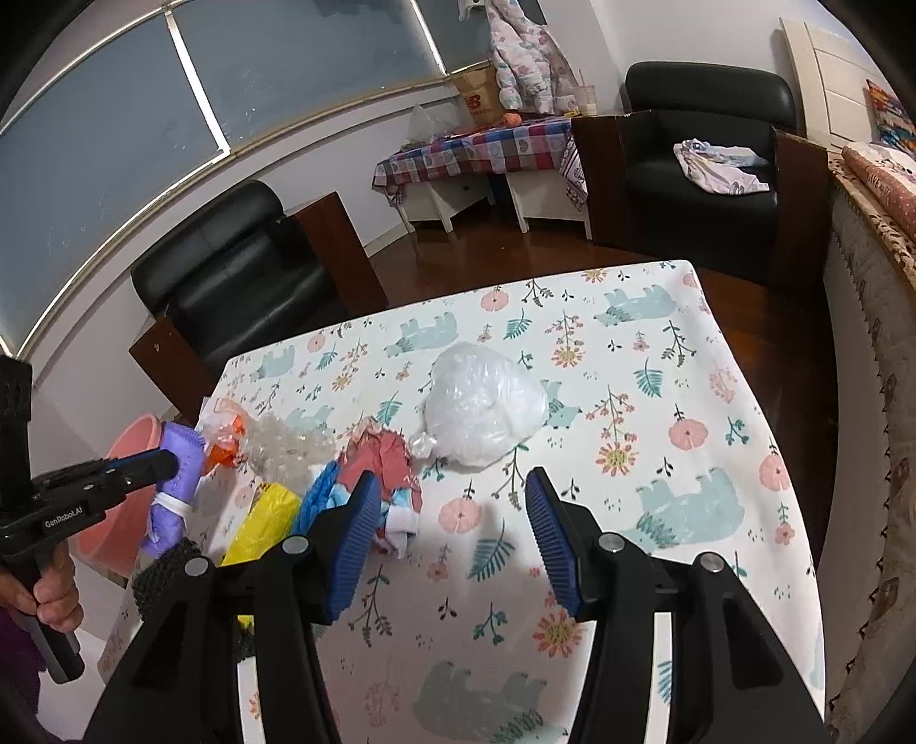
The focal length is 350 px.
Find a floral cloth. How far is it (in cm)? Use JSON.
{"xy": [456, 641], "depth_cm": 12.8}
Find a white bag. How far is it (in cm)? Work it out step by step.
Position in the image: (485, 404)
Edge pixels: (429, 395), (539, 429)
Apparent size = √((539 - 429)² + (429 - 395)²) = 115 px
Physical size ≈ 5.8 cm
Distance from the camera = focal length · physical size / apparent size = 350 · 5.8 / 115 = 17.7 cm
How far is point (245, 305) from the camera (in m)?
1.103
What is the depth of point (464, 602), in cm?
14.1
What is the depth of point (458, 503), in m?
0.181
